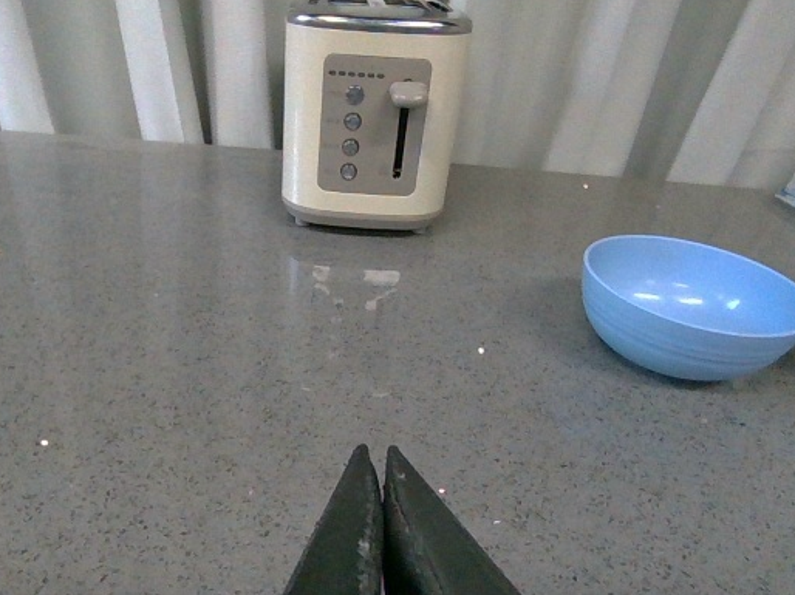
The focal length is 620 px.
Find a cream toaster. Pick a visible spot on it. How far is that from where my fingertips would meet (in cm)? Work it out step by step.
Where the fingertips would meet: pixel (364, 468), depth ~ 10.2 cm
Cream toaster: pixel (375, 67), depth ~ 48.7 cm
Ahead = object depth - fingertip depth = 48.7 - 10.2 = 38.5 cm
Right of the fingertips ~ 4.3 cm
Down from the fingertips ~ -23.6 cm
Distance = sqrt(ahead**2 + right**2 + down**2) = sqrt(38.5**2 + 4.3**2 + (-23.6)**2) = 45.4 cm
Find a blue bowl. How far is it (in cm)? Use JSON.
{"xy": [690, 309], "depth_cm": 44.1}
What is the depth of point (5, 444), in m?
0.327
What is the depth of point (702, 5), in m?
0.672
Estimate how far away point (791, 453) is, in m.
0.340
